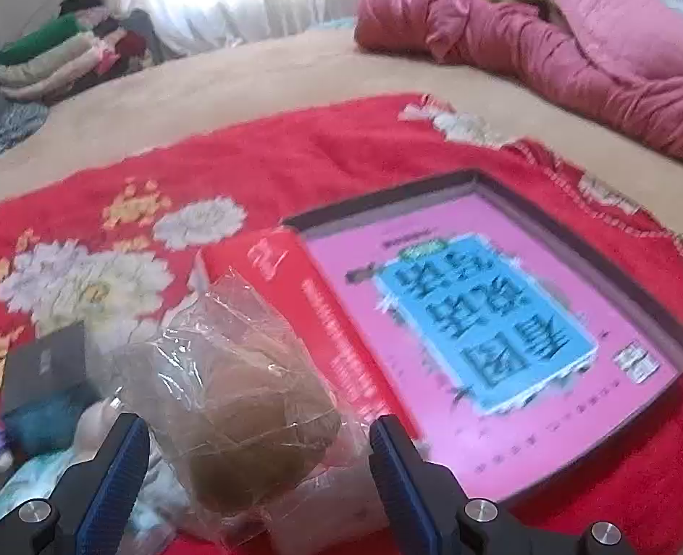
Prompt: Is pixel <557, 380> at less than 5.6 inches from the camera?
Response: no

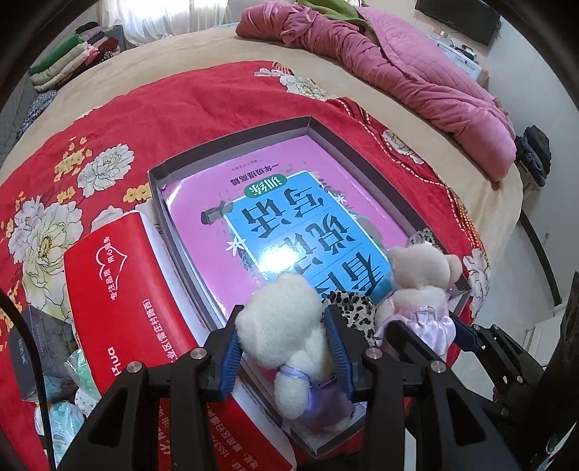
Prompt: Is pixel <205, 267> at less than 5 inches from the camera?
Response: no

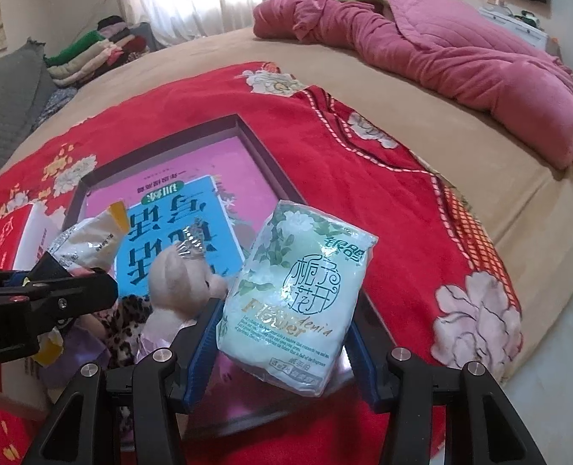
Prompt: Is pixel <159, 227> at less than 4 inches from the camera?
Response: no

